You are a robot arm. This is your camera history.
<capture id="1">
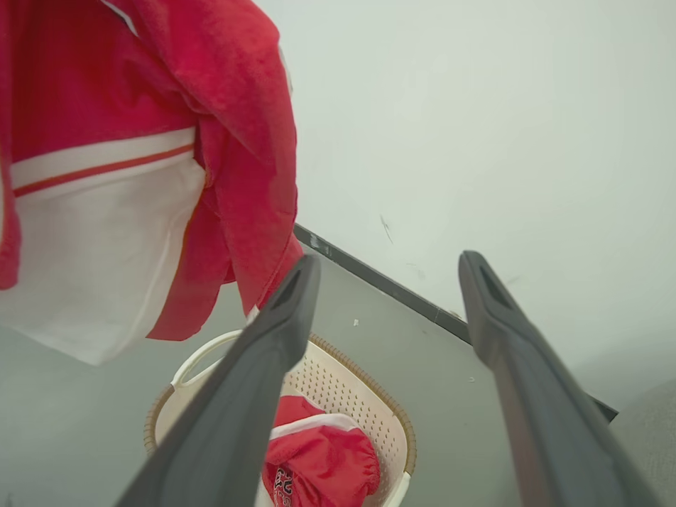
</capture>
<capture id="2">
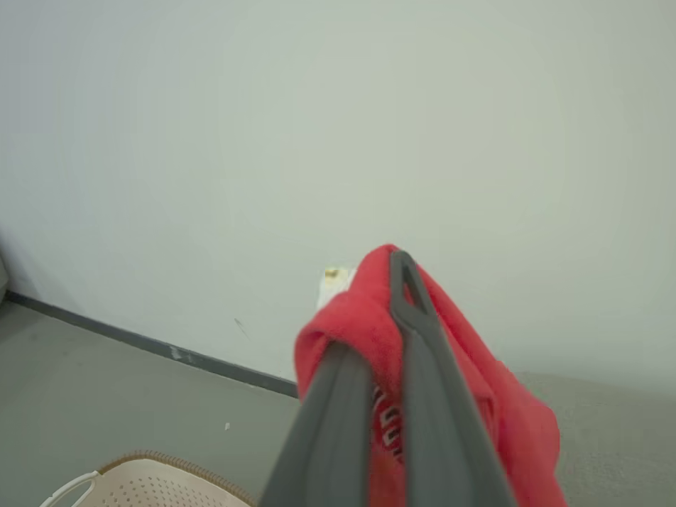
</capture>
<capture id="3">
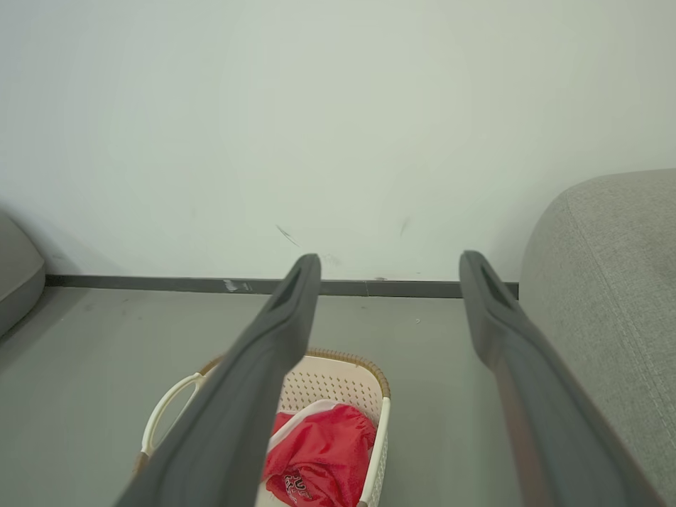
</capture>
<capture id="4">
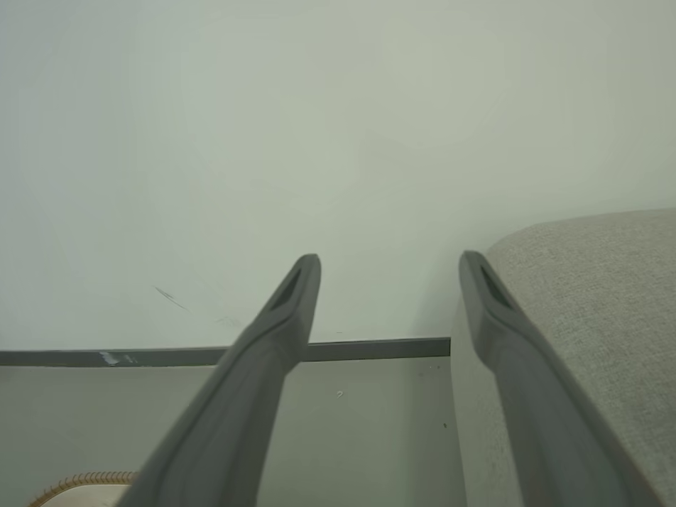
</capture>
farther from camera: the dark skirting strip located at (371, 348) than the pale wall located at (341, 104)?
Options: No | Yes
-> Yes
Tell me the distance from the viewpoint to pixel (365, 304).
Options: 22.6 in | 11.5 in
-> 22.6 in
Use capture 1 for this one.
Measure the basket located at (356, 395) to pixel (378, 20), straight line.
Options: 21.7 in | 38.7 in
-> 21.7 in
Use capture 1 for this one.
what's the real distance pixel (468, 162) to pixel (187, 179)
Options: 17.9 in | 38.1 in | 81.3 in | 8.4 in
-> 17.9 in
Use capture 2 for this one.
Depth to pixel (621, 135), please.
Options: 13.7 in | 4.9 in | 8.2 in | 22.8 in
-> 13.7 in
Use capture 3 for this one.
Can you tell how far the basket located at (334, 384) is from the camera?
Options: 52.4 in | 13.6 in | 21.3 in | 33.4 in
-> 21.3 in
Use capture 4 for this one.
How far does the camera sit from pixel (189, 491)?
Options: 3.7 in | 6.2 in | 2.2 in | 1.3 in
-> 2.2 in
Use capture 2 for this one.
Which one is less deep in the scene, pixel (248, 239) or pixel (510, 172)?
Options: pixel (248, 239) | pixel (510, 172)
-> pixel (510, 172)
